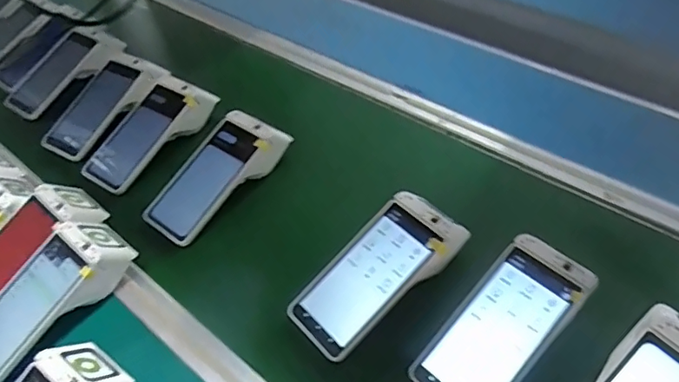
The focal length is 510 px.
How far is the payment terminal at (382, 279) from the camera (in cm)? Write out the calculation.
Opposite edges: (309, 340), (439, 210)
Actual size ≈ 19.7 cm
Apparent size = √((439 − 309)² + (340 − 210)²) = 184 px
Distance = focal length × actual size ÷ apparent size = 510 × 19.7 ÷ 184 = 54.6 cm
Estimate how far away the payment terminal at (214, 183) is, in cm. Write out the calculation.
Opposite edges: (265, 122), (167, 237)
Actual size ≈ 19.4 cm
Apparent size = √((265 − 167)² + (237 − 122)²) = 151 px
Distance = focal length × actual size ÷ apparent size = 510 × 19.4 ÷ 151 = 65.5 cm
